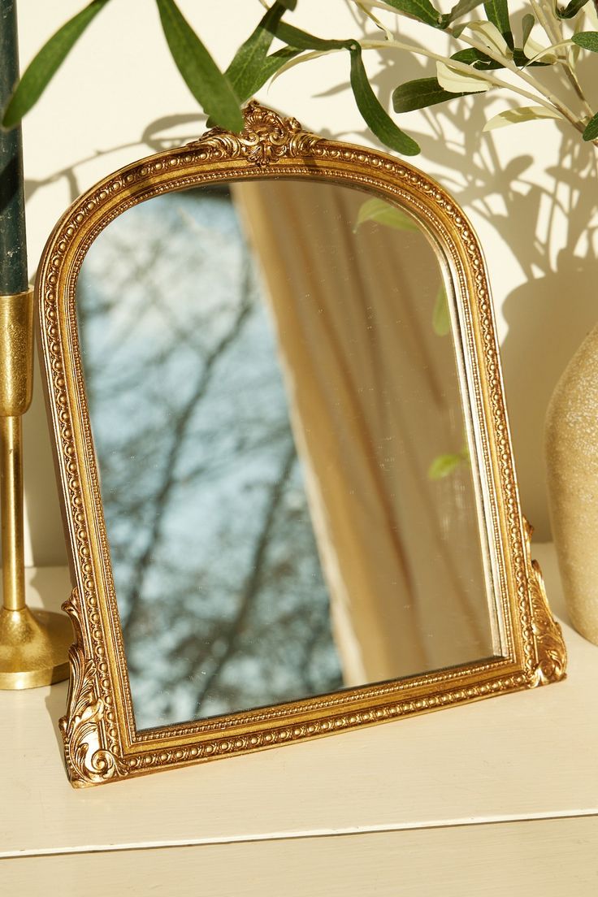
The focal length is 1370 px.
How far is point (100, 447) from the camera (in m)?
0.657
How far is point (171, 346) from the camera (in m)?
0.676
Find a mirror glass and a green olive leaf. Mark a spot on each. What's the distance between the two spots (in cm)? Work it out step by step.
Mirror glass: at (279, 448), depth: about 68.8 cm
Green olive leaf: at (377, 110), depth: about 64.1 cm
Offset across the image: about 16.5 cm
Depth offset = 68.8 - 64.1 = 4.7 cm
Total distance = sqrt(offset across the image^2 + depth offset^2) = sqrt(16.5^2 + 4.7^2) = 17.2 cm
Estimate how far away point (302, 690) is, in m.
0.664
